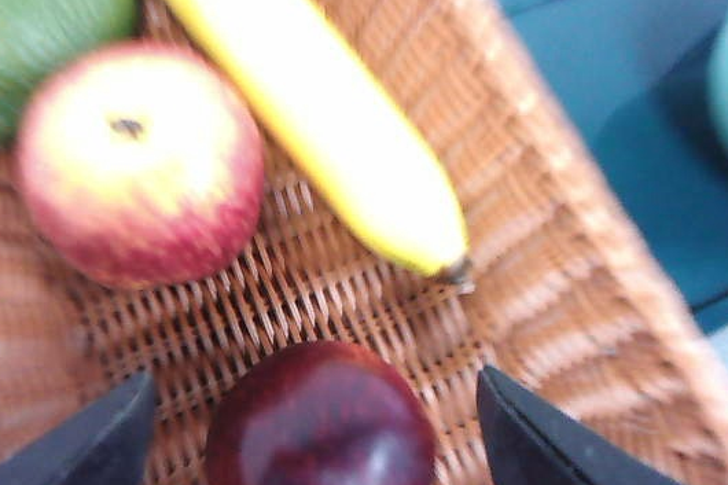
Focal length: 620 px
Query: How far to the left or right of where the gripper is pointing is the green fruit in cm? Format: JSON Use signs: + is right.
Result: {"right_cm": -9.0}
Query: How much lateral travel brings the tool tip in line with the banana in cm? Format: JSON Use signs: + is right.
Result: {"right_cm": -1.1}
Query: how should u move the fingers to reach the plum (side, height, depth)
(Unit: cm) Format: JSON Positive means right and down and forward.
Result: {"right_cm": 0.0, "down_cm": 2.8, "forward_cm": 1.7}
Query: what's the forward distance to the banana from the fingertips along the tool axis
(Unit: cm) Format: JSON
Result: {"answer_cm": 10.4}
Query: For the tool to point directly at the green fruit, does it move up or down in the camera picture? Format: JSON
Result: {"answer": "up"}
